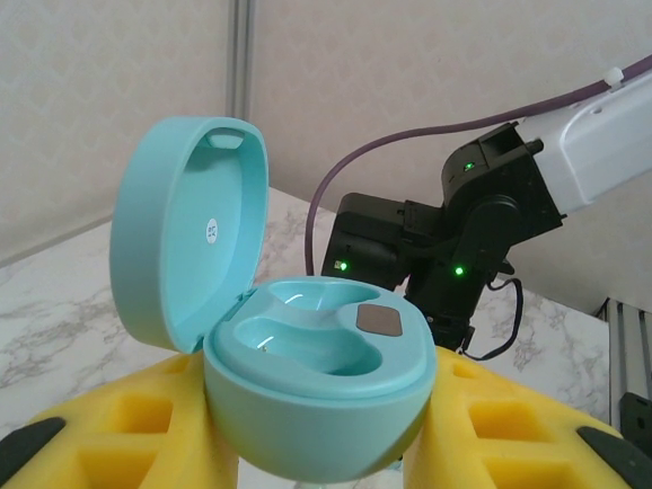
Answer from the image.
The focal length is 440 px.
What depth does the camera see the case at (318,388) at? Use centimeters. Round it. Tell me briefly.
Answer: Measured from the camera, the case at (318,388) is 6 cm away.
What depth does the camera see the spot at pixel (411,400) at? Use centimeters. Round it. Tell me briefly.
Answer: Measured from the camera, the spot at pixel (411,400) is 7 cm away.
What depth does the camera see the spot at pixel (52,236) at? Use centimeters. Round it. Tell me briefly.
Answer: Measured from the camera, the spot at pixel (52,236) is 63 cm away.
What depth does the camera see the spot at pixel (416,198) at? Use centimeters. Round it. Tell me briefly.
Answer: Measured from the camera, the spot at pixel (416,198) is 78 cm away.
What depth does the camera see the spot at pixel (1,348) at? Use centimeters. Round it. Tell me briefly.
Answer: Measured from the camera, the spot at pixel (1,348) is 44 cm away.
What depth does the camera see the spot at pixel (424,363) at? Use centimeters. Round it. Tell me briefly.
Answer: Measured from the camera, the spot at pixel (424,363) is 7 cm away.
